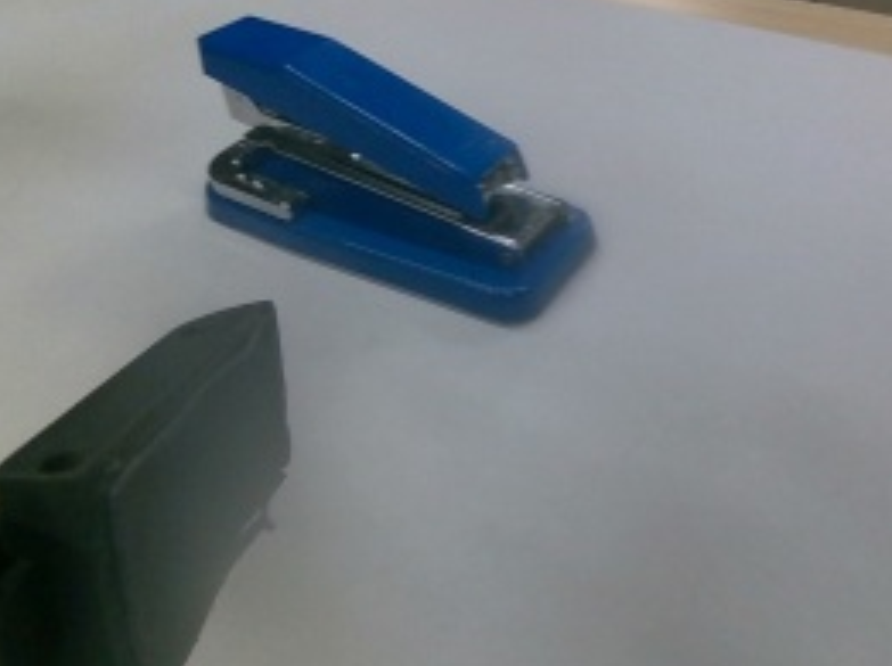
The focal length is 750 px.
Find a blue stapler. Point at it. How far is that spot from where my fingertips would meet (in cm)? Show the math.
Where the fingertips would meet: pixel (607, 326), depth ~ 11.2 cm
Blue stapler: pixel (367, 175), depth ~ 23.0 cm
Ahead = object depth - fingertip depth = 23.0 - 11.2 = 11.8 cm
Right of the fingertips ~ -6.5 cm
Down from the fingertips ~ -3.9 cm
Straight-line distance = sqrt(ahead**2 + right**2 + down**2) = sqrt(11.8**2 + (-6.5)**2 + (-3.9)**2) = 14.0 cm
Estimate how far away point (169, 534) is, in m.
0.066
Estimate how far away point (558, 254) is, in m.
0.217
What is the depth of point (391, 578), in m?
0.155
